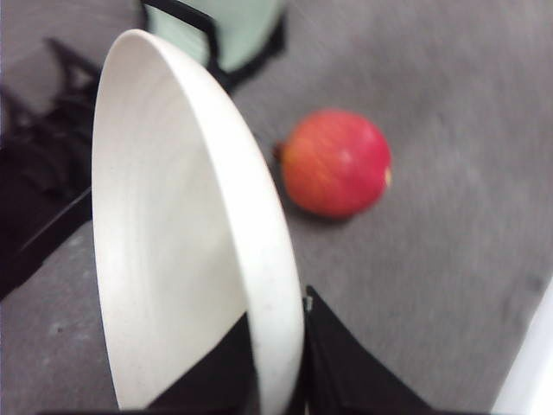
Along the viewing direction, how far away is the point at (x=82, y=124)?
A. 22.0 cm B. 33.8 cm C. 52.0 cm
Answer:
B
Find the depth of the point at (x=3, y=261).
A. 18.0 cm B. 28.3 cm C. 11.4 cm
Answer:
B
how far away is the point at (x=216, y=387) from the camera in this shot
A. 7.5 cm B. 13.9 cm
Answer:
A
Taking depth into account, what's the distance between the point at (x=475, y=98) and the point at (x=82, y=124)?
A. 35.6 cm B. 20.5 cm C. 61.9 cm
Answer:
A
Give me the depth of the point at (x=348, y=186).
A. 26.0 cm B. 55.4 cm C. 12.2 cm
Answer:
A
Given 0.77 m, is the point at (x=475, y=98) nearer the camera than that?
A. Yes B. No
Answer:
A
